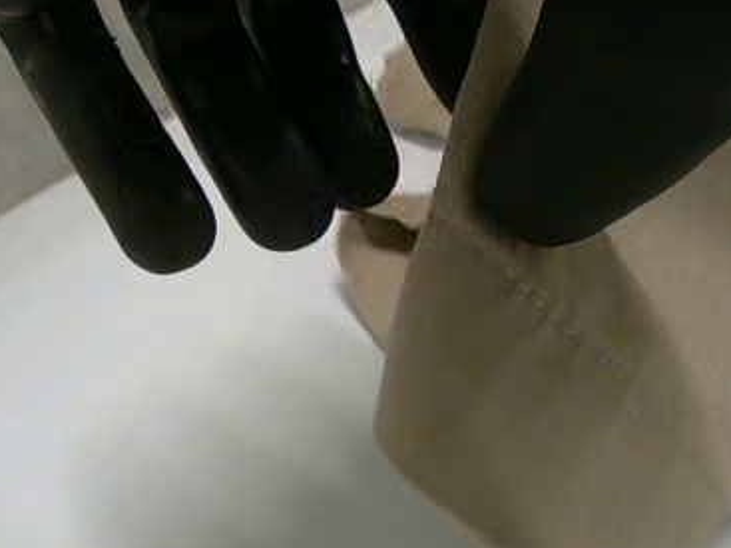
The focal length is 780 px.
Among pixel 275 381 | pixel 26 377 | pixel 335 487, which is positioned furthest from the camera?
pixel 26 377

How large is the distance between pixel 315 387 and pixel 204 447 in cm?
5.5

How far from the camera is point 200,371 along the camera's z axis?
0.38m

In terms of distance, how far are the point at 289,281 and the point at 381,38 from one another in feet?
0.90

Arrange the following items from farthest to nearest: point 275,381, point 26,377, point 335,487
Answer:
point 26,377, point 275,381, point 335,487

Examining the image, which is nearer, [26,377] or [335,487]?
[335,487]

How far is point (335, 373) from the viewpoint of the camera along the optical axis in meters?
0.35

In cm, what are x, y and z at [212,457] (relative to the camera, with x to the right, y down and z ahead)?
(-6.6, 7.8, 33.7)

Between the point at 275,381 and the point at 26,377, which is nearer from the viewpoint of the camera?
the point at 275,381

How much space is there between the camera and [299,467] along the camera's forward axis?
31.8cm

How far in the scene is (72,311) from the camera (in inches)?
17.89

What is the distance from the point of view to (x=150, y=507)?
326mm

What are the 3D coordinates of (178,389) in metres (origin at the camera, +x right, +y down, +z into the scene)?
(-0.089, 0.055, 0.376)

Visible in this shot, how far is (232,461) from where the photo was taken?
33.2 centimetres

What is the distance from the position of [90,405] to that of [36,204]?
9.99 inches

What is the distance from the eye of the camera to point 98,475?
350 millimetres

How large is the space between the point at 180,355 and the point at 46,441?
0.241 ft

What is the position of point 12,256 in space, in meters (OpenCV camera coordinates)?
(-0.237, -0.012, 0.527)

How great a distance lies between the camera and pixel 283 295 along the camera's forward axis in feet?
1.34

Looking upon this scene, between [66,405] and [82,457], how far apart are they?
0.136 ft

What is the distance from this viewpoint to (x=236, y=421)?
34.9 centimetres

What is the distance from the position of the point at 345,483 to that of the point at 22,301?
27.2cm
